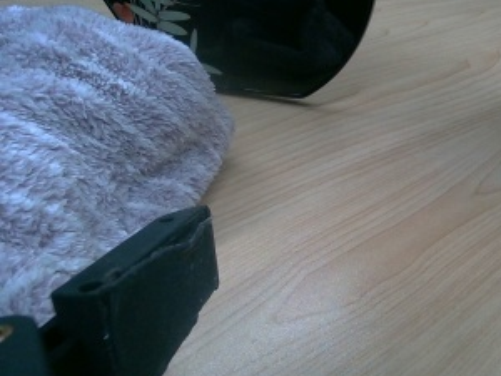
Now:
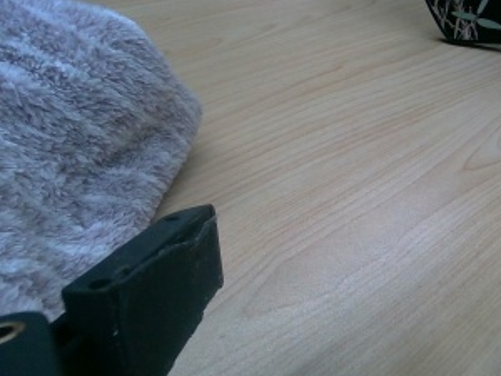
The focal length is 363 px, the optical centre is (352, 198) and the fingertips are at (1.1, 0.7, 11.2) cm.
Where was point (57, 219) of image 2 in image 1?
[106, 223]
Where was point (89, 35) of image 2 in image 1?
[149, 57]
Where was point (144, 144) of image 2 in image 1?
[183, 157]
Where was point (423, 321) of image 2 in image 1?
[443, 333]
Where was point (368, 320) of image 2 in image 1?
[391, 330]
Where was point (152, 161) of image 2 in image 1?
[190, 173]
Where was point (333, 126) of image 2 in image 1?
[353, 147]
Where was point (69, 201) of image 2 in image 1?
[117, 207]
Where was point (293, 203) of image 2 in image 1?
[317, 218]
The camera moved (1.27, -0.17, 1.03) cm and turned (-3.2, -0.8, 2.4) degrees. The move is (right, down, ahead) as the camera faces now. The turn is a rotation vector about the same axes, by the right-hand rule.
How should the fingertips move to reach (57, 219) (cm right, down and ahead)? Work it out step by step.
In image 1: (106, 223)
Lens distortion: small
With the camera's turn undone = (106, 223) rotated by (3.2, 0.8, -2.4) degrees = (115, 213)
Shift in x = 115 - 57 = 58 px
Pixels from centre = 115 - 352 = -237 px
Depth = (focal length · move right - pixels from centre · move ahead) / shift = (363 · 1.27 - (-237) · 1.03) / 58 = (461.01 - (-244.11)) / 58 = 705.12 / 58 = 12.2 cm
Right of the camera ≈ -10.1 cm
Down from the camera ≈ 0.7 cm
Offset = (right, down, depth) - fingertips = (-10.1, 0.7, 12.2) - (1.1, 0.7, 11.2) = (-11.2, 0.0, 1.0) cm
Is that point where the fingertips would close? no
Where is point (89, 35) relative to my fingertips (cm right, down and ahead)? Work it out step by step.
In image 1: (149, 57)
Lens distortion: small
With the camera's turn undone = (149, 57) rotated by (3.2, 0.8, -2.4) degrees = (145, 43)
Shift in x = 145 - 89 = 56 px
Pixels from centre = 145 - 352 = -207 px
Depth = (focal length · move right - pixels from centre · move ahead) / shift = (363 · 1.27 - (-207) · 1.03) / 56 = (461.01 - (-213.21)) / 56 = 674.22 / 56 = 12.0 cm
Right of the camera = (x - centre x) · depth / focal length = (89 - 352) · 12.0 / 363 = -8.7 cm
Down from the camera = (y - centre y) · depth / focal length = (35 - 198) · 12.0 / 363 = -5.4 cm
Offset = (right, down, depth) - fingertips = (-8.7, -5.4, 12.0) - (1.1, 0.7, 11.2) = (-9.8, -6.1, 0.8) cm
Is that point where the fingertips would close? no
